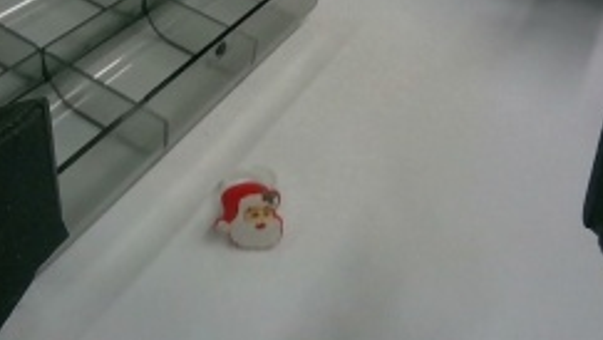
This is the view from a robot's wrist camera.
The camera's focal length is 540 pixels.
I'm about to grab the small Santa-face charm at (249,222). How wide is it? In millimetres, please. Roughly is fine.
roughly 18 millimetres
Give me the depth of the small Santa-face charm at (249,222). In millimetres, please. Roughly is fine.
roughly 179 millimetres
